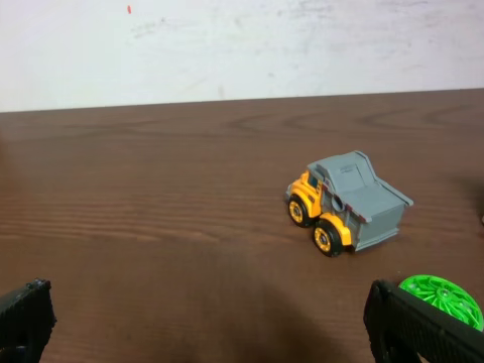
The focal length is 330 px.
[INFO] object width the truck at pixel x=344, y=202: 9 cm
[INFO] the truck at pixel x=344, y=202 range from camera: 27 cm
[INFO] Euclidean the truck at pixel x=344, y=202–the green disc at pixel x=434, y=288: 9 cm
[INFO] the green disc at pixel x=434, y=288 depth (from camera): 24 cm
